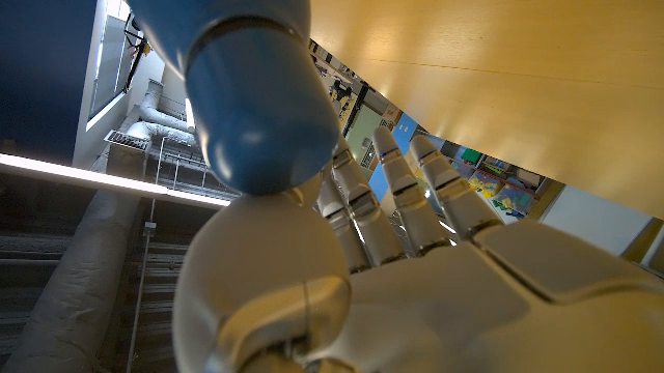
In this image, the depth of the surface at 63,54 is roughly 2.96 m.
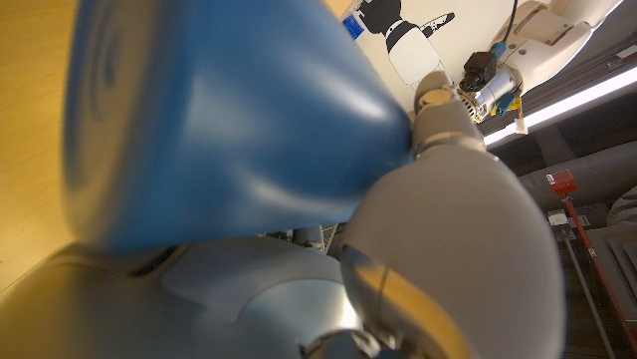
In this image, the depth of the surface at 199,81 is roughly 0.06 m.
